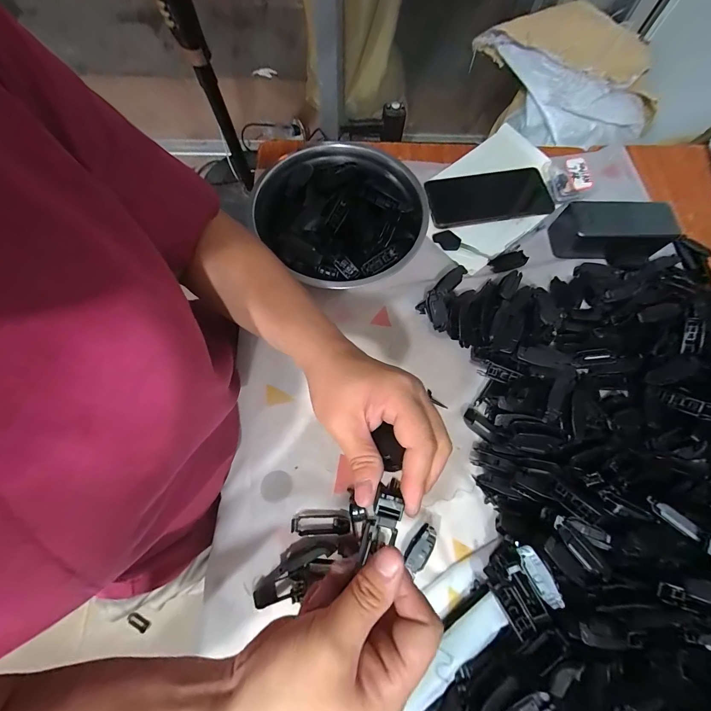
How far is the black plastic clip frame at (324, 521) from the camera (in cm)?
31.7
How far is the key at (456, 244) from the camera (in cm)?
41.9
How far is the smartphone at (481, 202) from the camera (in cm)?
44.2
